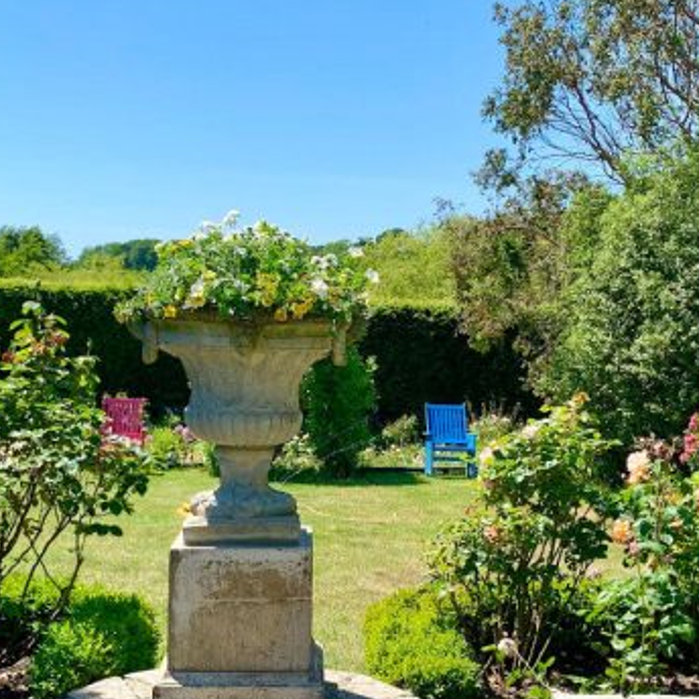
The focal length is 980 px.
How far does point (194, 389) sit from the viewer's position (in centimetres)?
379

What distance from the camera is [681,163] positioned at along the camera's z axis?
1176 centimetres

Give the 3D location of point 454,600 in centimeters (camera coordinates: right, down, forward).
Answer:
(49, 117, 460)

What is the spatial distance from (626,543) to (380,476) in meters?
8.55

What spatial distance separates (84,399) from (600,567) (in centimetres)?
422

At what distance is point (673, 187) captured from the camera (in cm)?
1124

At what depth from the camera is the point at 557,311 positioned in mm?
13200

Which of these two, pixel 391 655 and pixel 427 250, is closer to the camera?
pixel 391 655

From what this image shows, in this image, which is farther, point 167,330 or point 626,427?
point 626,427

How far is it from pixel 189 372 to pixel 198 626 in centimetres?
95

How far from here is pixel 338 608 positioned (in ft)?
19.5

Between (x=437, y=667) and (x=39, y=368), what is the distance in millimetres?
2182

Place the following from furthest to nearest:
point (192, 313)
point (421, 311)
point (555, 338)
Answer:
point (421, 311) → point (555, 338) → point (192, 313)

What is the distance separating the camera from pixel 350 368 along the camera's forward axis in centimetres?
1285

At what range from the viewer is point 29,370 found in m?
4.42

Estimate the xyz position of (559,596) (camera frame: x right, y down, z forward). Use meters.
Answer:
(0.97, 1.15, 4.60)

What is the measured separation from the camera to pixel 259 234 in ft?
12.3

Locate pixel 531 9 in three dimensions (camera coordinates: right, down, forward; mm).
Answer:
(2665, -4999, 14337)

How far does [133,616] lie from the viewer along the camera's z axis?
4.50 metres

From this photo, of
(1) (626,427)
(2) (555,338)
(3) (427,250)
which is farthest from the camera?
(3) (427,250)

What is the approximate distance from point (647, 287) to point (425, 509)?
3.46 metres

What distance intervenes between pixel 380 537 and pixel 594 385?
3.95m

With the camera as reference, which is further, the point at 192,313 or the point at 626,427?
the point at 626,427
